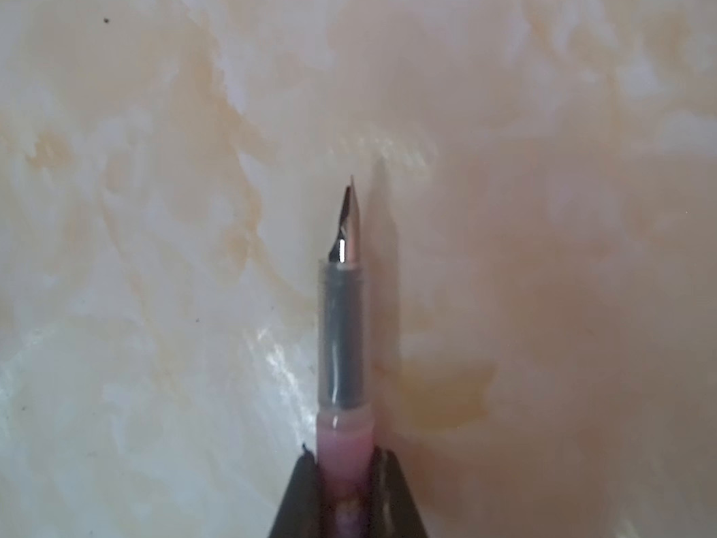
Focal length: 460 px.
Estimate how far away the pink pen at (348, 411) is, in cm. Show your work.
Real size ≈ 1.1 cm
Endpoints: (318, 411), (372, 411)
Size in the image = 372 - 318 = 54 px
Depth = focal length * real size / size in the image = 460 * 1.1 / 54 = 9.4 cm
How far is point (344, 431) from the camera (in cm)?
8.7
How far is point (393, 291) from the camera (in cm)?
9.7
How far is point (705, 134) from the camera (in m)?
0.08
